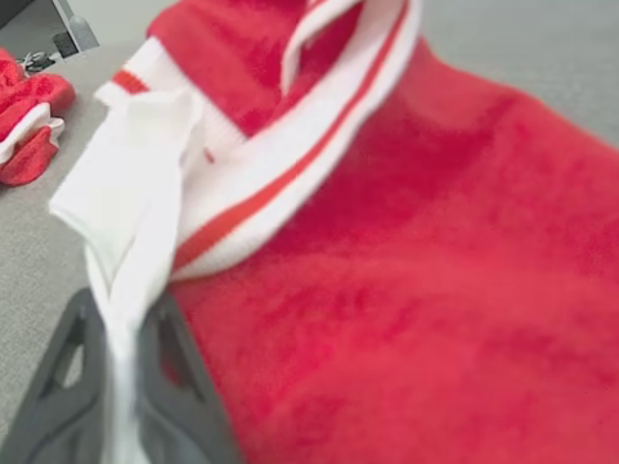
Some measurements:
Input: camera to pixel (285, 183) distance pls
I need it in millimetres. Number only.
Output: 114
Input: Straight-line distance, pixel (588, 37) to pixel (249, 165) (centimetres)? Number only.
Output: 26.7
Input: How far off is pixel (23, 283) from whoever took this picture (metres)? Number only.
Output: 0.276
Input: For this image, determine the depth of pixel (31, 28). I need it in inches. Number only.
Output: 73.2
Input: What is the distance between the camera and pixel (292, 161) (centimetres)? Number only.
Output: 11.4
